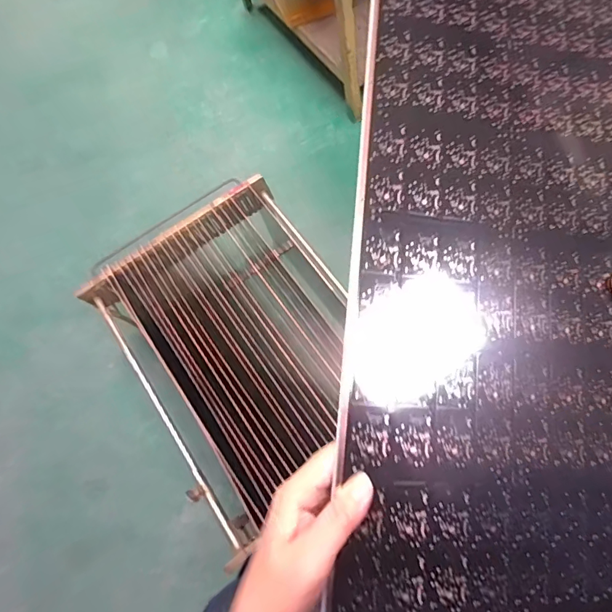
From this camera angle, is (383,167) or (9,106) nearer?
(383,167)

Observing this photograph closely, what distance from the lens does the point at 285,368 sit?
75.4 centimetres

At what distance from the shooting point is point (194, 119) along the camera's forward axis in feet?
4.115

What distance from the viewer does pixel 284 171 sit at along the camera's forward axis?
1134mm

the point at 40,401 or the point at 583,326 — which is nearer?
the point at 583,326

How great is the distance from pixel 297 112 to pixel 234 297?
615 mm

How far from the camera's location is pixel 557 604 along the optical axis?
28.9 centimetres

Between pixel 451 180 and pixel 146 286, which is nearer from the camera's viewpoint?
pixel 451 180

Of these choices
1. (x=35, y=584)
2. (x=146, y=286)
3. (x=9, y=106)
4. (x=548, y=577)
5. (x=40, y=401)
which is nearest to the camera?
(x=548, y=577)

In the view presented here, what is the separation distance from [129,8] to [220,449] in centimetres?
143.8

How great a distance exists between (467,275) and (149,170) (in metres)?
1.127

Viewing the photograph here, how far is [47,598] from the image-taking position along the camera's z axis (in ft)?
3.225

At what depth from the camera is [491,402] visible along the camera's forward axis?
300 millimetres

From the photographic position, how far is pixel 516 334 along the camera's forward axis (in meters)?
0.305

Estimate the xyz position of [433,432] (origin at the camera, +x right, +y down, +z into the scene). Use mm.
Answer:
(89, 85, 298)

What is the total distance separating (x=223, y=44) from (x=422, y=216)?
1.213 meters

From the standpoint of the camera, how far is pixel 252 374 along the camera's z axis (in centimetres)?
75.7

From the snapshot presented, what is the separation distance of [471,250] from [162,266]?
658 millimetres

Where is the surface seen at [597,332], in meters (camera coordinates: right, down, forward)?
(0.224, 0.020, 0.308)

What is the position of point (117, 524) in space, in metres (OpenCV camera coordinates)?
(-0.359, 0.427, 1.008)

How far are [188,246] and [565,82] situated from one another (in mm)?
683

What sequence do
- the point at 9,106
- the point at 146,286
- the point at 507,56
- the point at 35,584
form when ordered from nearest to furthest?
1. the point at 507,56
2. the point at 146,286
3. the point at 35,584
4. the point at 9,106

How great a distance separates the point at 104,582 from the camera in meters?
0.981
